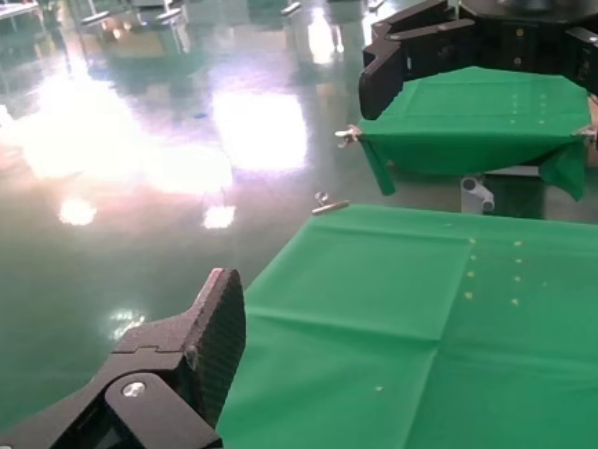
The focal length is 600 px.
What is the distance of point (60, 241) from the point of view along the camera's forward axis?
2433mm

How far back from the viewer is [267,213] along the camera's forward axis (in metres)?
2.461

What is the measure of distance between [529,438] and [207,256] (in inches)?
67.15

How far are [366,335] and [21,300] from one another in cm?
164.2

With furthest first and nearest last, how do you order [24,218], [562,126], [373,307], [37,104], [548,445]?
1. [37,104]
2. [24,218]
3. [562,126]
4. [373,307]
5. [548,445]

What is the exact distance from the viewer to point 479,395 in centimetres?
70.6

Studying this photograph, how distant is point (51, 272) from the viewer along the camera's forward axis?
2.252 meters

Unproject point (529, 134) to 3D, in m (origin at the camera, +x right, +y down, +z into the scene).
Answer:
(0.526, -0.207, 1.321)

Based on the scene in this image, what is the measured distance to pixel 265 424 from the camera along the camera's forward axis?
0.708m

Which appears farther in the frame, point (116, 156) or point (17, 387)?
point (116, 156)

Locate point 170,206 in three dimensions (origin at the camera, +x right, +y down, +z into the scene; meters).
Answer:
(-0.511, -0.069, 2.580)

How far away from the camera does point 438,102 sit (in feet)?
4.969

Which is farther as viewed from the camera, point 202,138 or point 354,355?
point 202,138

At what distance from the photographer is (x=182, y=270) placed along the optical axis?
85.71 inches

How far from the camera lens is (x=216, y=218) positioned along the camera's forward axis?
2.456m

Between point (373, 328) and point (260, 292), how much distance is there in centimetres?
19.5

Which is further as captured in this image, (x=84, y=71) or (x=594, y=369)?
(x=84, y=71)

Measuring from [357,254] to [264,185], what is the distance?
1.709 meters

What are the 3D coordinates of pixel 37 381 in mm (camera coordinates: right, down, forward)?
(-716, 442, 1782)

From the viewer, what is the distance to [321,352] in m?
0.803

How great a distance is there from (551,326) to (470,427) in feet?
0.709

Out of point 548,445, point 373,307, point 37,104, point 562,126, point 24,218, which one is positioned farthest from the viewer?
point 37,104

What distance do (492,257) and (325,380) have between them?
0.363 m
